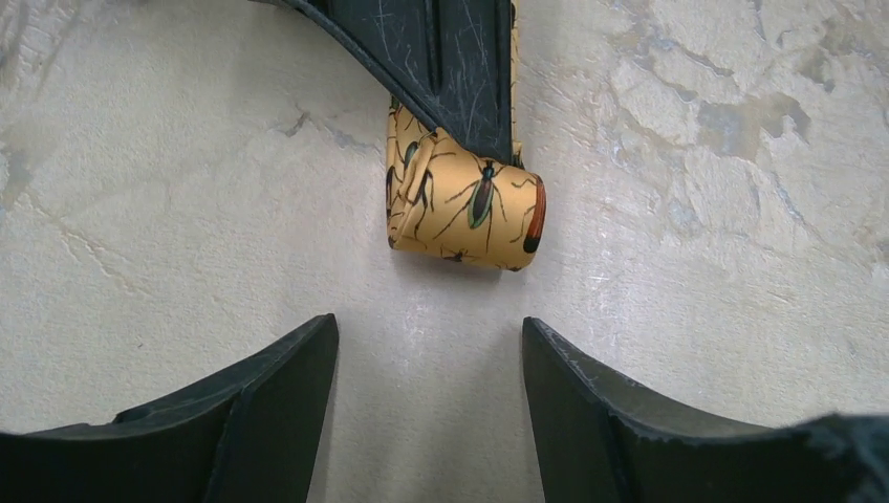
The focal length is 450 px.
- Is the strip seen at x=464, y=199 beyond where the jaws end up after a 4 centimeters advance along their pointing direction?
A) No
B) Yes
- A
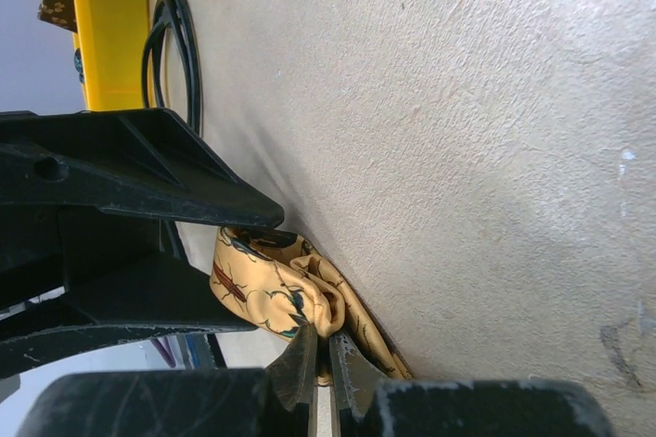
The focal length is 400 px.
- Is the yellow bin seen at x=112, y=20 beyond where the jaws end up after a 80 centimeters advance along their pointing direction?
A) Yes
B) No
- B
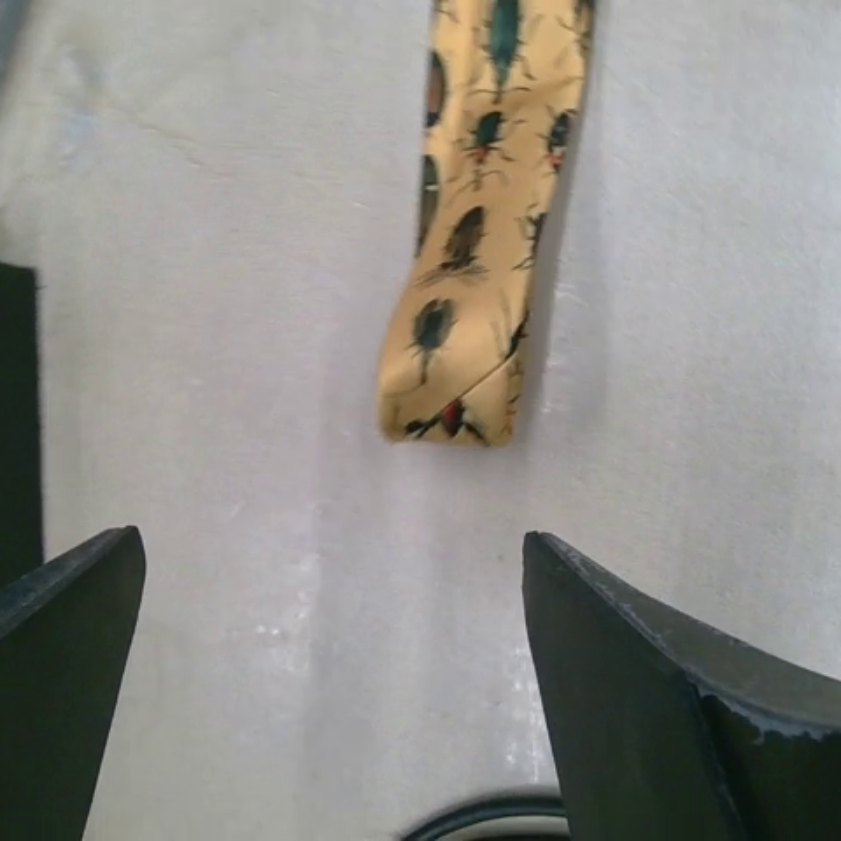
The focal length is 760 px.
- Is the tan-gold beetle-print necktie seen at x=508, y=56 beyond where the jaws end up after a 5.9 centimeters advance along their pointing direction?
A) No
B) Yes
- B
